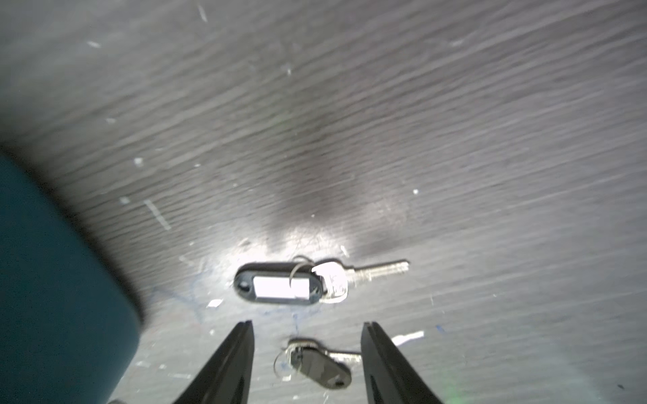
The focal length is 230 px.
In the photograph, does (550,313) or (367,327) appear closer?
(367,327)

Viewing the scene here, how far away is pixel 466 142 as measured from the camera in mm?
94

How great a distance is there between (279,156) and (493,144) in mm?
89

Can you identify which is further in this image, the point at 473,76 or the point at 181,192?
the point at 181,192

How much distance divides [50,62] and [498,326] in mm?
246

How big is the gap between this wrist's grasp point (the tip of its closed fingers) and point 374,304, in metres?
0.048

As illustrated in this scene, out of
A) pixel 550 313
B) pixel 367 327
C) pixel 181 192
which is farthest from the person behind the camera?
pixel 550 313

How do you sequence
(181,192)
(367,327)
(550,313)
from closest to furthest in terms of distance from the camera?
(367,327) < (181,192) < (550,313)

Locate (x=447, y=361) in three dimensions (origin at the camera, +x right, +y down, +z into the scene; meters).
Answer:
(0.086, 0.095, 0.146)

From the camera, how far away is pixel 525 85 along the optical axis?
85 mm

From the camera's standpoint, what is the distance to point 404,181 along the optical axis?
0.332 ft

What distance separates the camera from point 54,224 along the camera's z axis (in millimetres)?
106

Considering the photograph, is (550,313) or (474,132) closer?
(474,132)

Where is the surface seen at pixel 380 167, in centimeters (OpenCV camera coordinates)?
(2.9, -1.4, 9.9)

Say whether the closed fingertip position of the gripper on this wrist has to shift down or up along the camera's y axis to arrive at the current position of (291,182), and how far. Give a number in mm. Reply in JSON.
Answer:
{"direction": "up", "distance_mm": 59}

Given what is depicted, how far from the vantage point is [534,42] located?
0.262 feet

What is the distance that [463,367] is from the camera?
0.484 ft

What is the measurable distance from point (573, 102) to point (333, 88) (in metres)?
0.092

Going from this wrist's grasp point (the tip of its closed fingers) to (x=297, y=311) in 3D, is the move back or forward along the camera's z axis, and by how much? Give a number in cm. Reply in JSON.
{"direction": "forward", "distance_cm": 3.9}

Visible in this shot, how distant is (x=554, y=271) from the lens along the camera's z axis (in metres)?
0.116

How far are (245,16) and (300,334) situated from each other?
151 millimetres

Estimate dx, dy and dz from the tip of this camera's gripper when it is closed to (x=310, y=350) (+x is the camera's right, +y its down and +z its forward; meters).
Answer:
(-0.003, 0.036, 0.047)

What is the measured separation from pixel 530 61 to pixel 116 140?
16.7cm

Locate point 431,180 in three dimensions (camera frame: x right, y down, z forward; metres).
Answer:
(0.052, -0.009, 0.100)

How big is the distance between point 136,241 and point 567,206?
0.209m

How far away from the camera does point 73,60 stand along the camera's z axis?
87mm

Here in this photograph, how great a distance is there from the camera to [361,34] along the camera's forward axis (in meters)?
0.080
